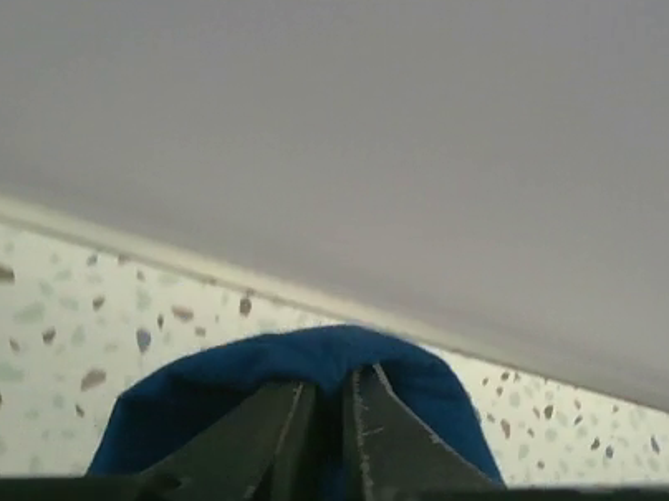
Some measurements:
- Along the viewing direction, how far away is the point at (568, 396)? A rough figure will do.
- The camera is 77 centimetres from the point at (568, 396).
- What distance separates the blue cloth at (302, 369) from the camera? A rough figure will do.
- Depth: 12 centimetres.
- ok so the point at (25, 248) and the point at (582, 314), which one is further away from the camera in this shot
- I think the point at (582, 314).
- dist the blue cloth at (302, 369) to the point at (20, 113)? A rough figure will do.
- About 46 centimetres, straight-line.
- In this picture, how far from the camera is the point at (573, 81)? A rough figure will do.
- About 43 centimetres.
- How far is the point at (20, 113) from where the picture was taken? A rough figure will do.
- About 50 centimetres from the camera.
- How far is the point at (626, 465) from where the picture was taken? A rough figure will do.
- Roughly 75 centimetres from the viewpoint.
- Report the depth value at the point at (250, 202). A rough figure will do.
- About 57 centimetres from the camera.
